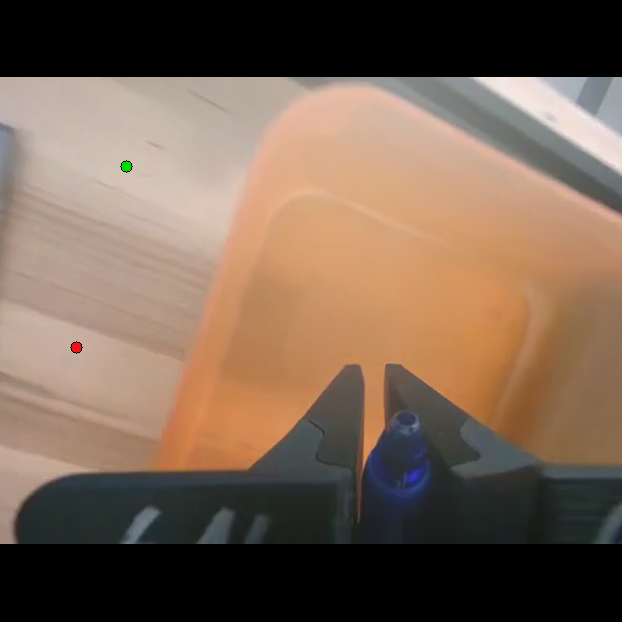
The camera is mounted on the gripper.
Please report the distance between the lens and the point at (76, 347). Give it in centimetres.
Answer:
13.3 cm
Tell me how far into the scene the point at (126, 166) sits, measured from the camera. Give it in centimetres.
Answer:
12.8 cm
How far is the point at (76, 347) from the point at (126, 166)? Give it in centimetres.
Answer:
5.7 cm
